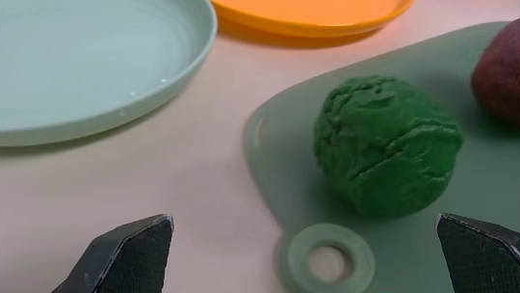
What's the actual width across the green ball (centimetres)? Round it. 6 cm.
